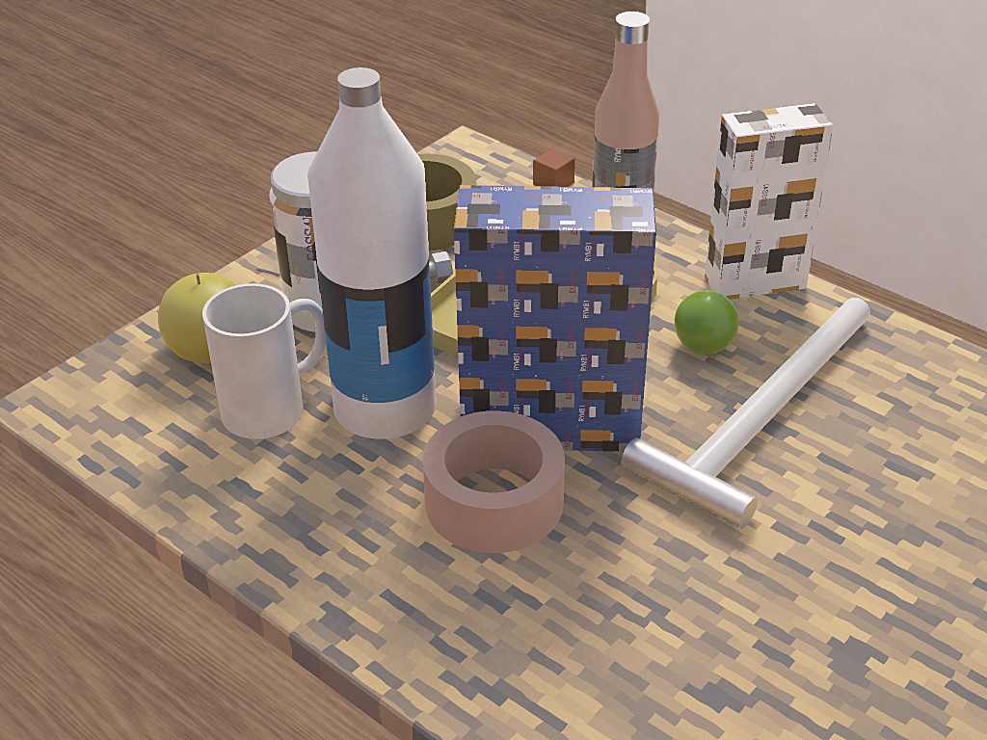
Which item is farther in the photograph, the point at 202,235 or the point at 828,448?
the point at 202,235

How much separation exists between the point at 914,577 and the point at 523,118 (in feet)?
8.242

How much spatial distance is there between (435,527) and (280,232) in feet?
1.012

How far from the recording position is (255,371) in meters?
1.123

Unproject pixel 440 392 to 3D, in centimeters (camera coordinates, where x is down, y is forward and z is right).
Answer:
(2.0, 121.2, -4.6)

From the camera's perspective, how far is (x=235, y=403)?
3.762 feet

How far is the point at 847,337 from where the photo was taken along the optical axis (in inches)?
48.93

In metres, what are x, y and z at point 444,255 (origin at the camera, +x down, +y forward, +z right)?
(-0.108, 1.326, -0.046)

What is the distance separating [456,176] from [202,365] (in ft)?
1.096

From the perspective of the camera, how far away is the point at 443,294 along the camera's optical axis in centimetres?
130.4

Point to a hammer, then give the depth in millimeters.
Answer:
(742, 427), 1138 millimeters

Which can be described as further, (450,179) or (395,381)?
(450,179)

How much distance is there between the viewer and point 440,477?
106.2 cm

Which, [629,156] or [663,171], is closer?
[629,156]

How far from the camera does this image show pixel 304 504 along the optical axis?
1109 millimetres

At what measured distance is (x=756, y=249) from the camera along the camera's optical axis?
4.193 feet

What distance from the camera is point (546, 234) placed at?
1017 mm

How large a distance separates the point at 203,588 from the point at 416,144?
7.791ft

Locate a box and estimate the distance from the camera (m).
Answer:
(766, 199), 1.245 m
